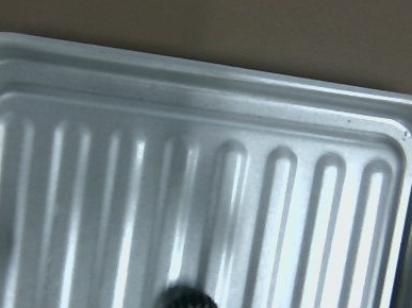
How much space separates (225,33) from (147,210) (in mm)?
74

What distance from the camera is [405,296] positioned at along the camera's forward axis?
8.23 inches

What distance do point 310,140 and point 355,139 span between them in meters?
0.02

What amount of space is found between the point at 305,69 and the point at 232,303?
9.7cm

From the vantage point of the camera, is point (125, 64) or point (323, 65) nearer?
point (125, 64)

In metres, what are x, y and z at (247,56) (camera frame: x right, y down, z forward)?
(0.016, -0.037, 0.192)

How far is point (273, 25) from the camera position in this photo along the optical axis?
0.19 m

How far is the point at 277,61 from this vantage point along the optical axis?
0.635 ft

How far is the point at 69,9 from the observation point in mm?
178

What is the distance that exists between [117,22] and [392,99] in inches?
4.27

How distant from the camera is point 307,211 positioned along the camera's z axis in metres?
0.20

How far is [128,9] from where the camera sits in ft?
0.60

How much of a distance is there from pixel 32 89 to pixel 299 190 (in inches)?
4.26

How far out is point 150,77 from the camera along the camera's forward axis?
0.18 metres

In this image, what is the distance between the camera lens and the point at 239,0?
0.619ft

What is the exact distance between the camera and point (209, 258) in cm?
19.4

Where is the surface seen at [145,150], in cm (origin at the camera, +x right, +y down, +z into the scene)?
(-2.3, -0.1, 18.6)

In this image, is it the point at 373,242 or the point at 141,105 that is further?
the point at 373,242

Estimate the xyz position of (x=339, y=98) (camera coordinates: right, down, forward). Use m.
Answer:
(0.051, -0.021, 0.192)

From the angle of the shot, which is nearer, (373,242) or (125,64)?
(125,64)

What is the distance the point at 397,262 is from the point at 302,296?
4.3 cm
